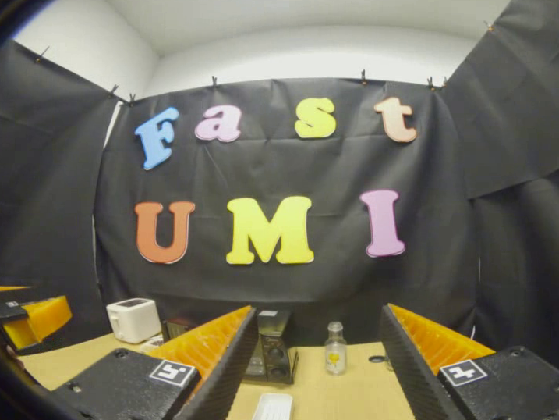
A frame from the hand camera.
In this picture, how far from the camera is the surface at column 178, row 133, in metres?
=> That's 1.193 metres.
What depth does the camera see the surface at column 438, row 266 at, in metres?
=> Maybe 0.865 metres.
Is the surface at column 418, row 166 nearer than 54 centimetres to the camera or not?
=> No
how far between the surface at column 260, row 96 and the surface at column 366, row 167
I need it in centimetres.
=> Best guess: 70.5 centimetres.
